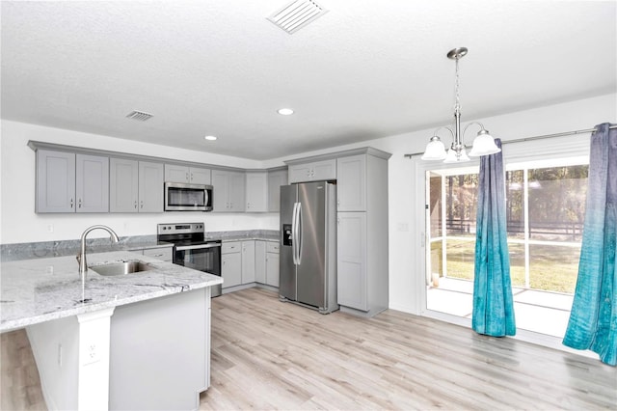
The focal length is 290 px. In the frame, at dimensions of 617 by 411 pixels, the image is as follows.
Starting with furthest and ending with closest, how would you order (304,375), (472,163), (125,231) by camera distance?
(125,231)
(472,163)
(304,375)

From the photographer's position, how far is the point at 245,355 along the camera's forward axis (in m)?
2.88

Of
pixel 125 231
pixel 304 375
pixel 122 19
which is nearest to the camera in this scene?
pixel 122 19

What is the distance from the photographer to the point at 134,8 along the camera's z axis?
1.60 metres

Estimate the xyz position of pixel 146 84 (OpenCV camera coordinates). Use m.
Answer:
(-1.42, -1.05, 2.54)

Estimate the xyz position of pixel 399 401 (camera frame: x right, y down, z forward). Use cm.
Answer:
(68, 147, 219)

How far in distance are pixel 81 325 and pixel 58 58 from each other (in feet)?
6.22

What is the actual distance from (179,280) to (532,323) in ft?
12.3

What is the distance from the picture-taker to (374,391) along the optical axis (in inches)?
91.2

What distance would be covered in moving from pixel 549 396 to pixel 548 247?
159cm

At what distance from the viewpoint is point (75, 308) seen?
58.2 inches

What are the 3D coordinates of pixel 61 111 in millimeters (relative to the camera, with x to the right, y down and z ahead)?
(-2708, -1029, 3191)

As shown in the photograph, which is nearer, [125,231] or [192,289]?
[192,289]

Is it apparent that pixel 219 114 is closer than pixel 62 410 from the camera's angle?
No

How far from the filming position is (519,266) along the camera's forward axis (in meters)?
3.39

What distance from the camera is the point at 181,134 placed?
164 inches

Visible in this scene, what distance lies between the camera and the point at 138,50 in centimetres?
201

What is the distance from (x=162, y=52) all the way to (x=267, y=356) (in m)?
2.75

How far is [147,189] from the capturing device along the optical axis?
4.42m

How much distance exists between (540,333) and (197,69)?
426 cm

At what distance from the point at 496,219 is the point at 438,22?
2392mm

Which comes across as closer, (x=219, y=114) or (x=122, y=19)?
(x=122, y=19)

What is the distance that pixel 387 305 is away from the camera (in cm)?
430
